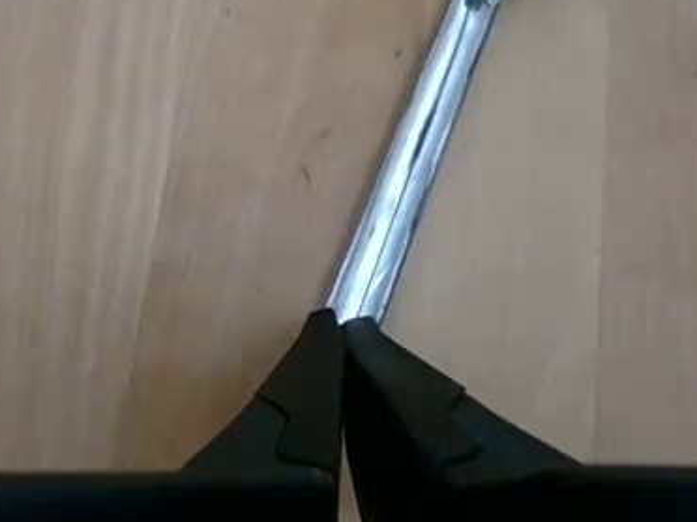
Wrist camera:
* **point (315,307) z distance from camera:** 0.10 m
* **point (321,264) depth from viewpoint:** 0.10 m
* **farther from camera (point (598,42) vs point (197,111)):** point (598,42)
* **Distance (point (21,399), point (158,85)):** 0.05 m
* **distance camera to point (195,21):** 0.10 m
